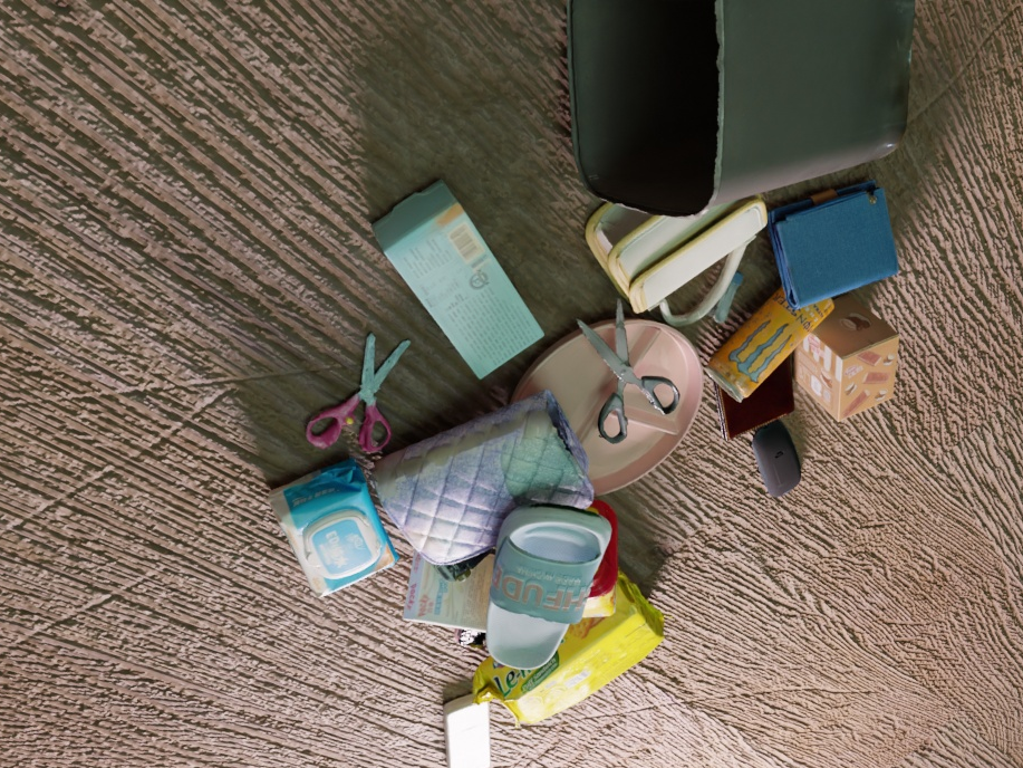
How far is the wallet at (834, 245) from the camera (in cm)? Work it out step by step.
Edge pixels: (776, 262), (891, 224)
Real span across the line of sight ≈ 12.4 cm
Span in pixels = √((891 − 776)² + (262 − 224)²) = 121 px
Focal length ≈ 1020 px
Depth = focal length × real span ÷ span in pixels = 1020 × 12.4 ÷ 121 = 104.5 cm
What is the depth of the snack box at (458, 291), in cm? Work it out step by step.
Edge pixels: (402, 199), (511, 359)
Real span across the line of sight ≈ 17.0 cm
Span in pixels = √((511 − 402)² + (359 − 199)²) = 194 px
Depth = focal length × real span ÷ span in pixels = 1020 × 17.0 ÷ 194 = 89.4 cm
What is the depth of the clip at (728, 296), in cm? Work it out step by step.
Edge pixels: (743, 274), (714, 321)
Real span across the line of sight ≈ 5.8 cm
Span in pixels = √((743 − 714)² + (321 − 274)²) = 55 px
Depth = focal length × real span ÷ span in pixels = 1020 × 5.8 ÷ 55 = 107.6 cm
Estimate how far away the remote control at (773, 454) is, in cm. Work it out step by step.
Edge pixels: (764, 424), (788, 492)
Real span across the line of sight ≈ 8.9 cm
Span in pixels = √((788 − 764)² + (492 − 424)²) = 72 px
Depth = focal length × real span ÷ span in pixels = 1020 × 8.9 ÷ 72 = 126.1 cm
